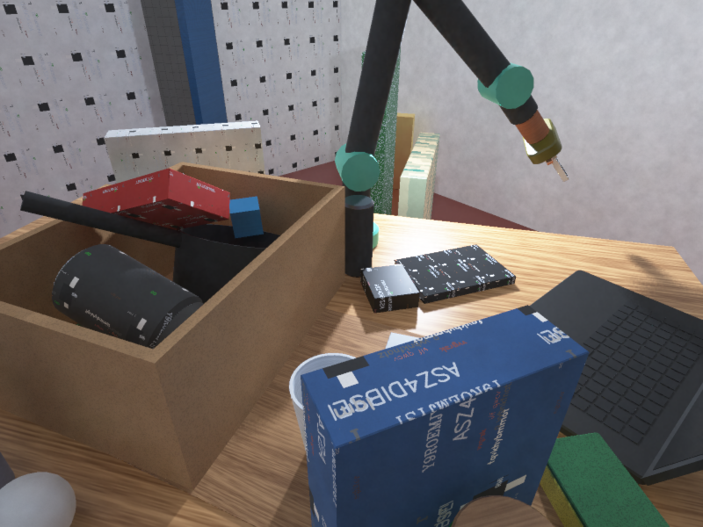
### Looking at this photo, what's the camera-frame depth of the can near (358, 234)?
Roughly 721 mm.

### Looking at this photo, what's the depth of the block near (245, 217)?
Roughly 668 mm.

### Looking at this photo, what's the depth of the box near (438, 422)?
Roughly 276 mm.

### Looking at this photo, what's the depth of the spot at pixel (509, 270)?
Roughly 762 mm.

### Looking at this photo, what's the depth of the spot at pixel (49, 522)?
Roughly 369 mm.

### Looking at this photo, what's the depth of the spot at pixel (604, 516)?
Roughly 382 mm.

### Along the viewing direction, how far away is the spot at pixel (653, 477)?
429 mm from the camera.

